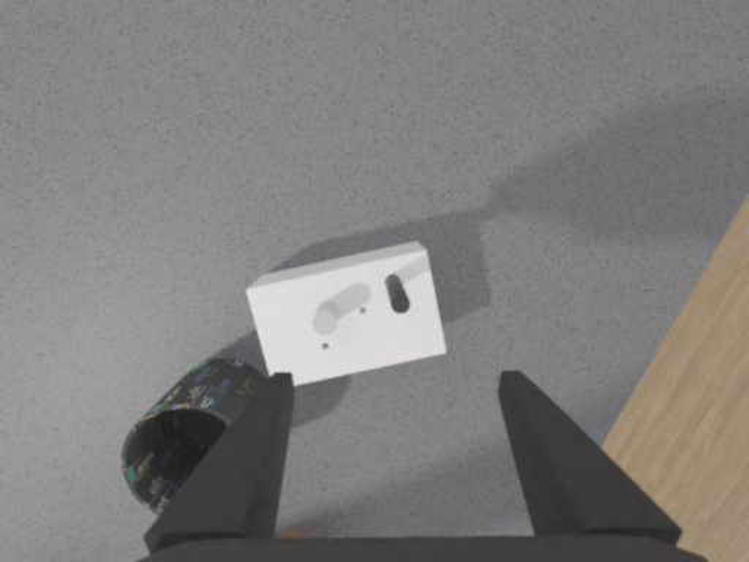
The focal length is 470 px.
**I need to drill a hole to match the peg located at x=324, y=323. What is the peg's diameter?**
13 mm.

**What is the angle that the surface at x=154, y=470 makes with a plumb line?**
0°.

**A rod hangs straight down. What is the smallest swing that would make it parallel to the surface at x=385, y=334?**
90°.

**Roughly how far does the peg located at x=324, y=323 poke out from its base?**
24 mm.

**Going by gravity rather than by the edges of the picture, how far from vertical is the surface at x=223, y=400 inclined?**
0°.

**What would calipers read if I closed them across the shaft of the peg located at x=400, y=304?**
9 mm.

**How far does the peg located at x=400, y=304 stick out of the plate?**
54 mm.

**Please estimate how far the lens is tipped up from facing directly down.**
11°.

